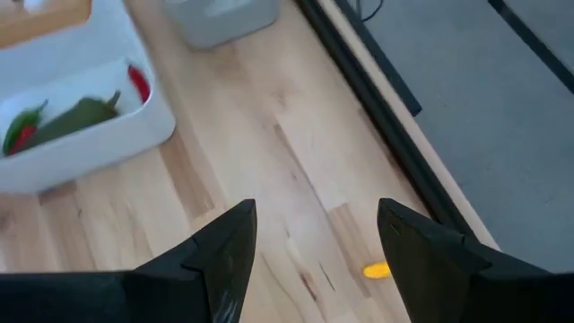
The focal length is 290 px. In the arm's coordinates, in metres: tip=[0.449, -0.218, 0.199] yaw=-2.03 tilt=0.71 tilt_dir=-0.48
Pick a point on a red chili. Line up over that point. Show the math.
Red chili: at (136, 76)
Where the gripper would land: (297, 249)
Gap right in the picture ~ -0.187 m
Gap up in the picture ~ 0.188 m
Picture right, in the arm's axes = (cos(yaw), sin(yaw)) = (cos(-2.03), sin(-2.03)) = (-0.443, -0.896)
Picture up, in the arm's axes = (-sin(yaw), cos(yaw)) = (0.896, -0.443)
Move = gap right * picture right + gap up * picture up = -0.187 * (-0.443, -0.896) + 0.188 * (0.896, -0.443) = (0.251, 0.084) m
New position = tip + move = (0.449, -0.218) + (0.251, 0.084) = (0.700, -0.134) m
Length of the move = sqrt(0.251**2 + 0.084**2) = 0.265 m
Lined up already (within 0.02 m)? 0.265 >= 0.02, so no
